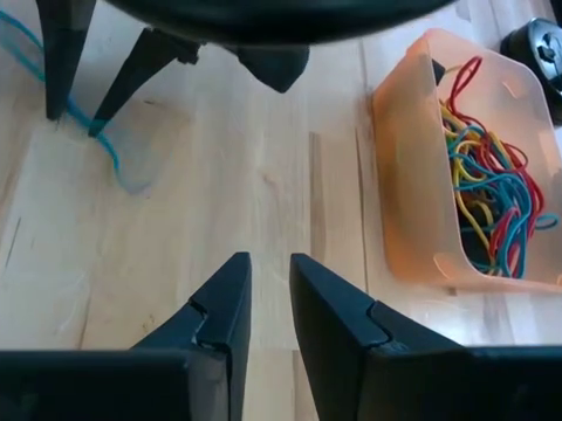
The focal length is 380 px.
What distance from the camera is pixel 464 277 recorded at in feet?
0.773

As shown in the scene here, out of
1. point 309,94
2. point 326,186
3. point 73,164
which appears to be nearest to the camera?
point 73,164

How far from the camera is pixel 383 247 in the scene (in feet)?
0.948

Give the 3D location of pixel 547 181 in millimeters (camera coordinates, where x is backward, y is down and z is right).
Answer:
(-316, -22, 206)

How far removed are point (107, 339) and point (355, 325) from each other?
6.26 inches

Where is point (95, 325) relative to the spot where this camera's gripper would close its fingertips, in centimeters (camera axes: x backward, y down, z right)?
(-7.3, 4.0, -9.3)

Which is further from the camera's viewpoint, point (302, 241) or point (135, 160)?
point (302, 241)

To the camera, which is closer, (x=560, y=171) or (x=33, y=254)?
(x=33, y=254)

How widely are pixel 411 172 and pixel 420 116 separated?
39 mm

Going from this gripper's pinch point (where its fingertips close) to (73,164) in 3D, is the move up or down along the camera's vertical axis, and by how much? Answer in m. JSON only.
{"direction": "up", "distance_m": 0.044}

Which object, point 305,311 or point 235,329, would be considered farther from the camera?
point 305,311

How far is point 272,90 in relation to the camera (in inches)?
11.24

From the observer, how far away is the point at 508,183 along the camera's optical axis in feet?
0.967

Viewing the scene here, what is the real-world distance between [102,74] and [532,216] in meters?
0.309

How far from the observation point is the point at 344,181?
291mm

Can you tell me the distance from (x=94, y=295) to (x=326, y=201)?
0.537 ft

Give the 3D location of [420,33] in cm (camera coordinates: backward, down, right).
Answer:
(-40.2, -18.2, 14.2)

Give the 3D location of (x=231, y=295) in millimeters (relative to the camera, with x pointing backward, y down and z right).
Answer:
(-76, 17, -10)

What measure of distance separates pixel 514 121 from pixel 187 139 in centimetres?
28.0

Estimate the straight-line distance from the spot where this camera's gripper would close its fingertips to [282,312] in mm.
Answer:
132

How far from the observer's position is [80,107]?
21.3 cm

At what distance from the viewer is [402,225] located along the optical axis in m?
0.277

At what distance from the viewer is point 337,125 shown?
12.03 inches

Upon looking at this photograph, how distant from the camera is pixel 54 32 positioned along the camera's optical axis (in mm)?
180

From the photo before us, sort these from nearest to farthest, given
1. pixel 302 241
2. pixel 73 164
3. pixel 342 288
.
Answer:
pixel 342 288, pixel 73 164, pixel 302 241

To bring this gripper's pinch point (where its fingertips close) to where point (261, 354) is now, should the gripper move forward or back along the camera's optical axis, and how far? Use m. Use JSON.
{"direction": "forward", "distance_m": 0.110}

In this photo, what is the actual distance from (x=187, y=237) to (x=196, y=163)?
4.9 cm
